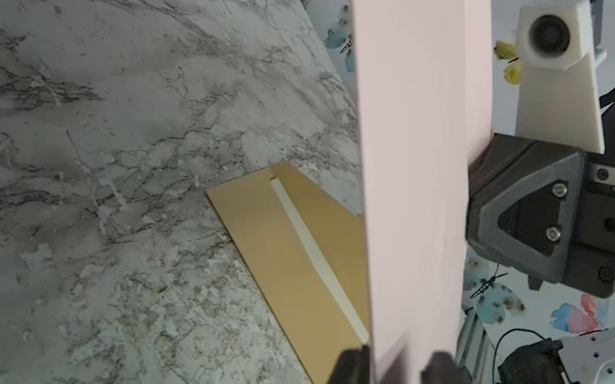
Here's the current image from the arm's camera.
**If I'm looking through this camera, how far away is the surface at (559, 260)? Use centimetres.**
17.9 centimetres

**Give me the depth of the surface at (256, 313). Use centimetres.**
36.4 centimetres

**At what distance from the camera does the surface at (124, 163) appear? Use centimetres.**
33.1 centimetres

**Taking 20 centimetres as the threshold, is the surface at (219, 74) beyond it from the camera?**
yes

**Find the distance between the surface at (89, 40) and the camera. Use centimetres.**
35.7 centimetres

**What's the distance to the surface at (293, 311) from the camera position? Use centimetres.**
39.7 centimetres

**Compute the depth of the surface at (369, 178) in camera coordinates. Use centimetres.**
7.6 centimetres

